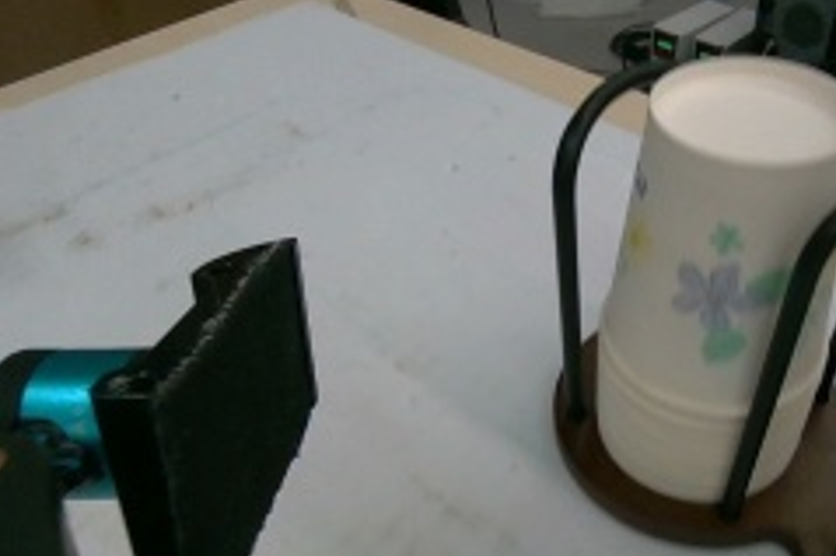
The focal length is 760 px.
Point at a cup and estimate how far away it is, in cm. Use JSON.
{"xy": [750, 138], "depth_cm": 18.6}
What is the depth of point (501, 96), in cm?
48.2
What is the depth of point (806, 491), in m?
0.253
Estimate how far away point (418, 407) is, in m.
0.302
